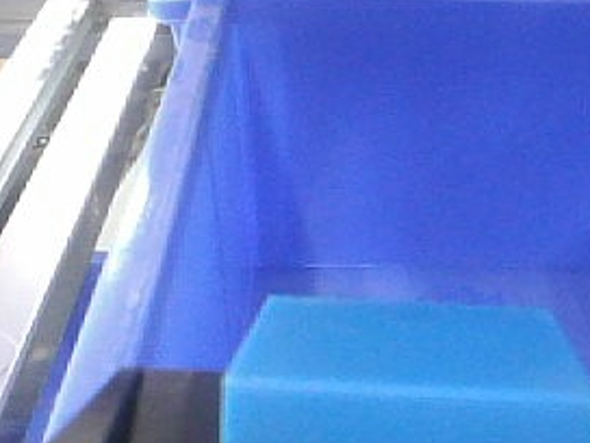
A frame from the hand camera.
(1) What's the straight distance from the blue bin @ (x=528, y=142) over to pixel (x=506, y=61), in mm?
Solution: 48mm
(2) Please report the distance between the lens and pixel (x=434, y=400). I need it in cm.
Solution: 9.4cm
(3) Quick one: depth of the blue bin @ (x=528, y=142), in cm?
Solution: 57.7cm
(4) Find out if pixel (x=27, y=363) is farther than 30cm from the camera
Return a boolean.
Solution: True
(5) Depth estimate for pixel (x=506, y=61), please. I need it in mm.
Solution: 557mm
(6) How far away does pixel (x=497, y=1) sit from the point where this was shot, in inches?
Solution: 21.4in
